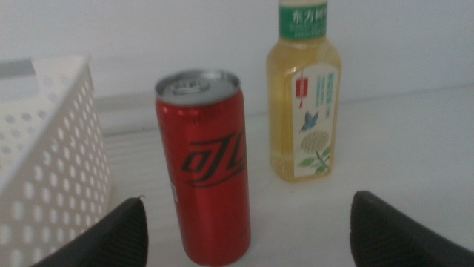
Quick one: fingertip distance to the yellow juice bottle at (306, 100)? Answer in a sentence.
The yellow juice bottle at (306, 100) lies roughly 0.203 m from the fingertips.
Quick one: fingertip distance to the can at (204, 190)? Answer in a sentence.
The can at (204, 190) lies roughly 0.106 m from the fingertips.
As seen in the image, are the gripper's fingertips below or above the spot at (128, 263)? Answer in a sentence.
The gripper's fingertips appear above the spot at (128, 263) in the image.
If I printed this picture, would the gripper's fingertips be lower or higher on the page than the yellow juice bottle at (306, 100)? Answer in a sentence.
The gripper's fingertips are lower in the picture.
